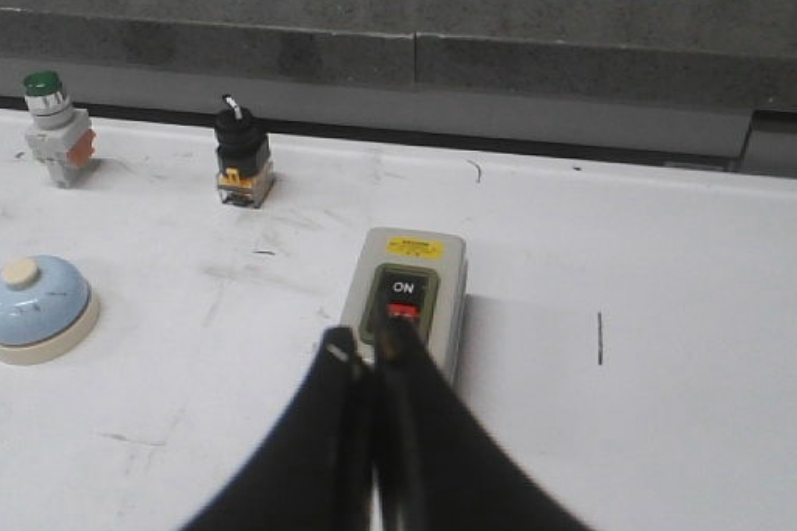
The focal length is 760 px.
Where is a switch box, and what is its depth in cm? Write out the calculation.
Location: (409, 277)
Opposite edges: (348, 293), (463, 310)
Size in the image = √((463 - 348)² + (310 - 293)²) = 116 px
True size ≈ 5.9 cm
Depth = focal length · true size / size in the image = 760 · 5.9 / 116 = 38.7 cm
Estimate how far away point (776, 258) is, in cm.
46.1
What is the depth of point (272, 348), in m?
0.425
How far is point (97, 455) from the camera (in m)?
0.375
